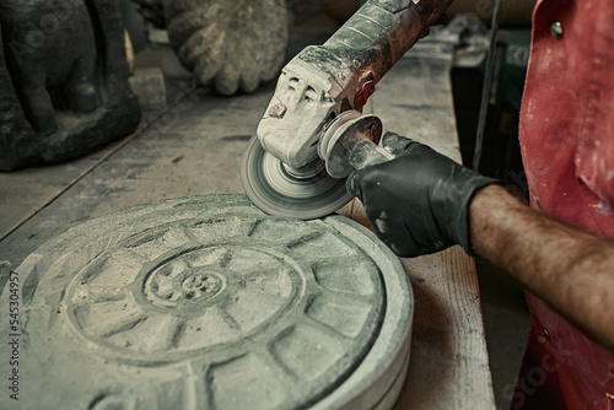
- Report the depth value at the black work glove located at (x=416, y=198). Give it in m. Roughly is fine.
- 0.62m
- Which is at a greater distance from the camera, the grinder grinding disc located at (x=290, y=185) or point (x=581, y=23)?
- The grinder grinding disc located at (x=290, y=185)
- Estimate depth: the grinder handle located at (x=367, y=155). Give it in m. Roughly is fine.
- 0.69m
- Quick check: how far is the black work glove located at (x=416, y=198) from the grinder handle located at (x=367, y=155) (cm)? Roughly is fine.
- 9cm
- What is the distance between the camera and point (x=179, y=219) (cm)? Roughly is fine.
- 78cm
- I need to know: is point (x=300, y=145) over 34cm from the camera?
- Yes
